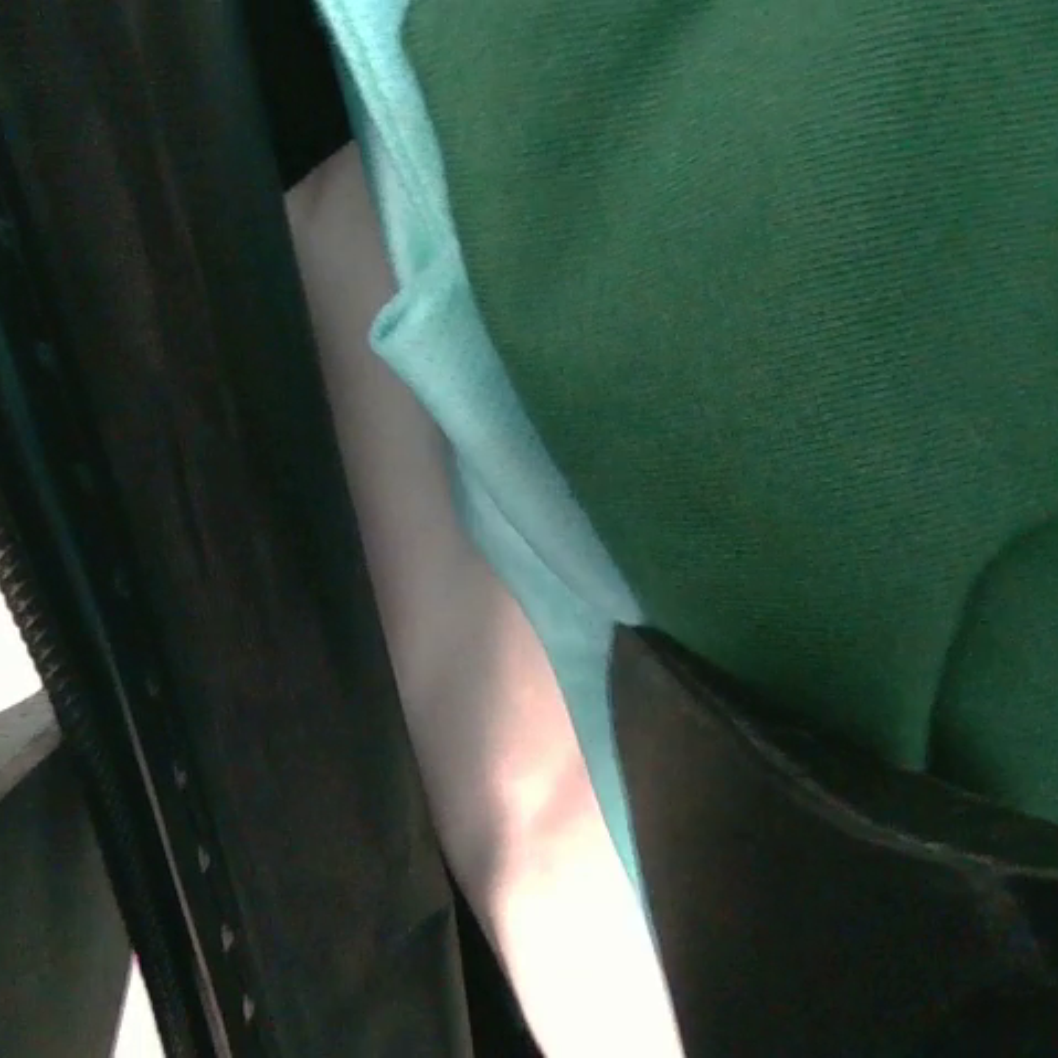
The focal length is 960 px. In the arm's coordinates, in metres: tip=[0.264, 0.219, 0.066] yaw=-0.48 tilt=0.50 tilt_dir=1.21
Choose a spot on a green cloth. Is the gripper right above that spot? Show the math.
Green cloth: at (897, 330)
Going straight down, the gripper lands at: (402, 591)
Error right in the image ≈ 0.058 m
Error up in the image ≈ 0.053 m
Image right, in the arm's axes = (cos(yaw), sin(yaw)) = (cos(-0.48), sin(-0.48)) = (0.887, -0.462)
Image up, in the arm's axes = (-sin(yaw), cos(yaw)) = (0.462, 0.887)
Move = error right × image right + error up × image up = 0.058 × (0.887, -0.462) + 0.053 × (0.462, 0.887) = (0.076, 0.020) m
Goal = tip + move = (0.264, 0.219) + (0.076, 0.020) = (0.340, 0.239) m
Distance to move = √(0.076² + 0.020²) = 0.079 m
Lined up (within 0.02 m)? 0.079 ≥ 0.02, so no
